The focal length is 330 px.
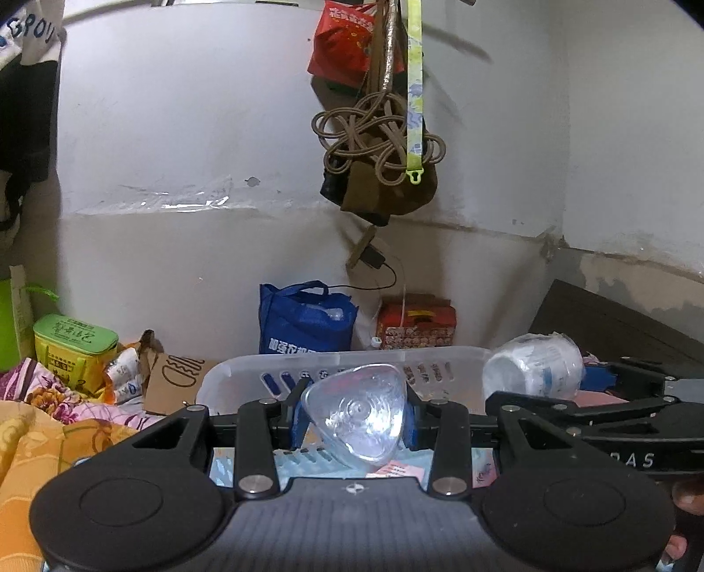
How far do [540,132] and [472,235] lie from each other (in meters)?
0.557

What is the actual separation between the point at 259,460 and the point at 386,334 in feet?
3.154

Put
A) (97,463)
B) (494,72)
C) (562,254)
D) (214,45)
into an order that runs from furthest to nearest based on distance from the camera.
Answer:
(562,254) > (494,72) > (214,45) > (97,463)

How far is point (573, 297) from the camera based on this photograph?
3.480ft

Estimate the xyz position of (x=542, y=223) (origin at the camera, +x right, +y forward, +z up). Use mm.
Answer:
(765, 1120, 353)

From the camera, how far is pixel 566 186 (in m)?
1.099

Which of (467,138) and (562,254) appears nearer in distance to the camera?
(467,138)

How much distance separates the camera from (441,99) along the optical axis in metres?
0.868

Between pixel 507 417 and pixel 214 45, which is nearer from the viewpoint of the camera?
pixel 507 417

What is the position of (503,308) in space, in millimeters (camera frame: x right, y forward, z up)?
(593, 1183, 14)

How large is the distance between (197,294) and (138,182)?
14.67 inches

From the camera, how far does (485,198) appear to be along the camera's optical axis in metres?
1.021

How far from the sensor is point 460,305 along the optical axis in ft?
3.685

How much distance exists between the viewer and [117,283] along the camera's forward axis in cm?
77.7

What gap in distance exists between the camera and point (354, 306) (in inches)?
36.56

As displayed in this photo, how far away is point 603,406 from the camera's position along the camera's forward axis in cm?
11.2

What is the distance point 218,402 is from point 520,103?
1.343 meters

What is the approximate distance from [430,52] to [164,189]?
930 mm

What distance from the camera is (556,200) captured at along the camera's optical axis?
1106 mm

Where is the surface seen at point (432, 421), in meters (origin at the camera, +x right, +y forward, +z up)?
(0.027, 0.102, -0.036)

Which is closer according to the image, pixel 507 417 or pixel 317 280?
pixel 507 417

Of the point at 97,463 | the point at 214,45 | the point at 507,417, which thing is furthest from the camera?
the point at 214,45

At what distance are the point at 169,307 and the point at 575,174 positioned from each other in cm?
157.8
